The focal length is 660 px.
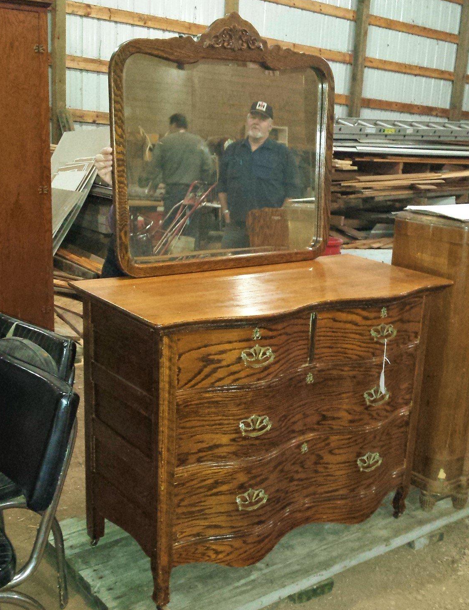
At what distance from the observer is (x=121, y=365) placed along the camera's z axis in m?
2.06

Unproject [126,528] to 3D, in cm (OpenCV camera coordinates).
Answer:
(-36, 74, 219)

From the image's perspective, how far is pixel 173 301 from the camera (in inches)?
79.4

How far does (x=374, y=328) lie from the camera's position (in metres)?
2.31

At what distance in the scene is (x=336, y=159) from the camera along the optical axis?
22.2ft

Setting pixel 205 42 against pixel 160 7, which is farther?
pixel 160 7

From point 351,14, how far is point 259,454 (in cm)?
799

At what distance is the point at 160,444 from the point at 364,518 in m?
1.02

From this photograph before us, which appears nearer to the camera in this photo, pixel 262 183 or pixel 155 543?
pixel 155 543

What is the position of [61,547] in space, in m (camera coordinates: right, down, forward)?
(-0.58, 0.81, 2.20)

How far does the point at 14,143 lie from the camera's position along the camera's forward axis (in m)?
3.68

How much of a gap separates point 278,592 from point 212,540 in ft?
1.13

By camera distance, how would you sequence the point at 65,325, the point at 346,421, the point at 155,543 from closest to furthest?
the point at 155,543 < the point at 346,421 < the point at 65,325

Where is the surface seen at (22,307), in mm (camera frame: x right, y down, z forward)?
(-1264, 14, 3938)

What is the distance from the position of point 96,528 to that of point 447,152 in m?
6.59

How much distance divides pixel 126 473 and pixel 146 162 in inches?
40.2

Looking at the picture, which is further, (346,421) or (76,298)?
(76,298)

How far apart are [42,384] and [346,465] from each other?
1225 mm

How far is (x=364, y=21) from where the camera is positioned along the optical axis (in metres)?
8.67

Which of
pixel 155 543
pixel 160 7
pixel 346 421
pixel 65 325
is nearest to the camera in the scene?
pixel 155 543

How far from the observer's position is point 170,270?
234 centimetres

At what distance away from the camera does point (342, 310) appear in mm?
2212

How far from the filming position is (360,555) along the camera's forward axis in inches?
97.0
